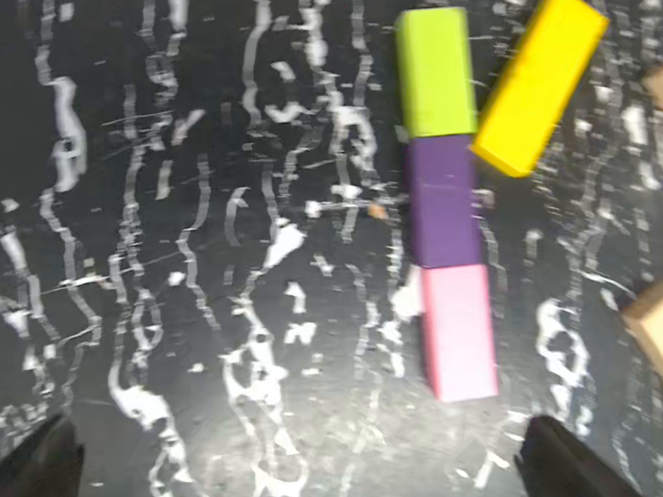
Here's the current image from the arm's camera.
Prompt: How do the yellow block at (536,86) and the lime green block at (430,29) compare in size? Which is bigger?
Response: the yellow block

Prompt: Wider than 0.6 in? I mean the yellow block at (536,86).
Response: yes

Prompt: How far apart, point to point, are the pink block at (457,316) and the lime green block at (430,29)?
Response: 5.3 in

